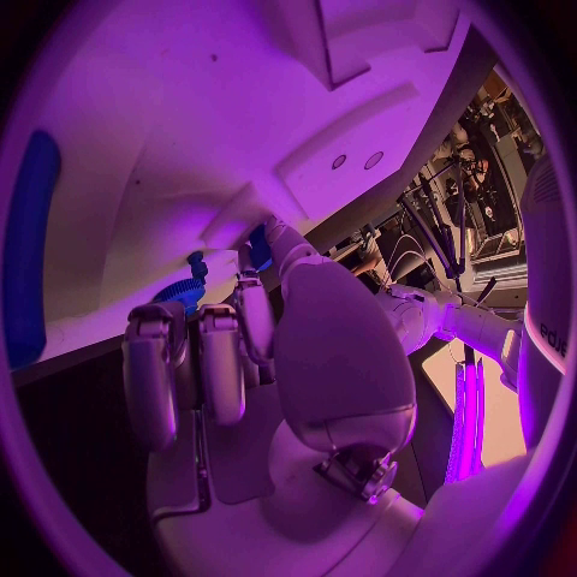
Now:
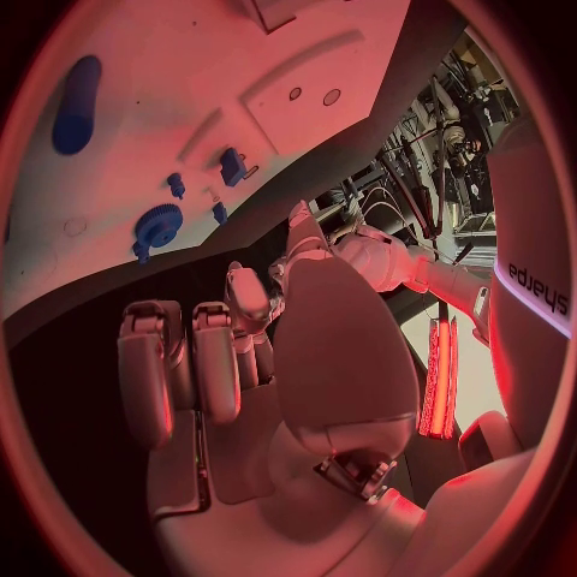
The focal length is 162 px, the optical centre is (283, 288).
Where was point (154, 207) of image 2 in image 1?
[172, 283]
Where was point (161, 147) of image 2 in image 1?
[178, 230]
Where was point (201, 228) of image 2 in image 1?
[223, 290]
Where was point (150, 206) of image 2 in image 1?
[168, 282]
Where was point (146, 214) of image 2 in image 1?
[164, 290]
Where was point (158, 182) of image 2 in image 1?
[176, 260]
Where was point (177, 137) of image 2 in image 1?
[197, 218]
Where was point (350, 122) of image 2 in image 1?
[382, 178]
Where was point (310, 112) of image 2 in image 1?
[349, 177]
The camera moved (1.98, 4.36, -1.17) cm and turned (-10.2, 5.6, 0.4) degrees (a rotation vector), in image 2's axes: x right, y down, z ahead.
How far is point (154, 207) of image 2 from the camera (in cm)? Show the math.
Same point in image 1: (172, 283)
Lens distortion: too large to triangulate
Depth: about 13.4 cm
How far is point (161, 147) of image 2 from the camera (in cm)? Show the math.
Same point in image 1: (178, 230)
Lens distortion: too large to triangulate
Depth: about 8.4 cm
